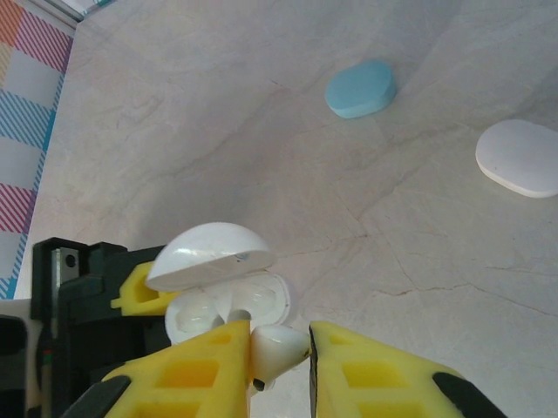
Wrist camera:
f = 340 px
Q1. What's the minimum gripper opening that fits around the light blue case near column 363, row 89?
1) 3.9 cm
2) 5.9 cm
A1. 2

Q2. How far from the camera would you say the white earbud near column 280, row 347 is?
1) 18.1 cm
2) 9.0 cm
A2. 2

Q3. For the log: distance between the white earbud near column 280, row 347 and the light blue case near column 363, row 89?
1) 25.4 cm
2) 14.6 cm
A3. 1

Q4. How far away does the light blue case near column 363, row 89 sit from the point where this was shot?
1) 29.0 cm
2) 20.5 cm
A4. 1

